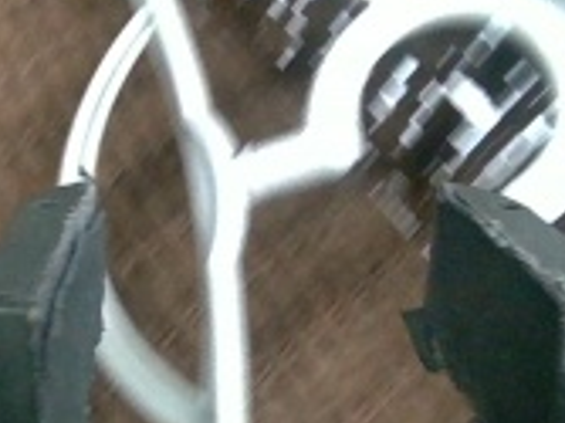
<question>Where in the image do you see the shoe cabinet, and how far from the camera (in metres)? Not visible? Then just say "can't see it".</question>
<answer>can't see it</answer>
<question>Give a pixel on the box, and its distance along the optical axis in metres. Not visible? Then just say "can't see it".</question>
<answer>can't see it</answer>
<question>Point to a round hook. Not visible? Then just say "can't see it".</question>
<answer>(465, 93)</answer>
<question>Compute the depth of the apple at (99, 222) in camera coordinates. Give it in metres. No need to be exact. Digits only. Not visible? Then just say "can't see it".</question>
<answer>can't see it</answer>
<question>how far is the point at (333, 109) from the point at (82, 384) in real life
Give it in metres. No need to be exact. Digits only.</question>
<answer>0.10</answer>
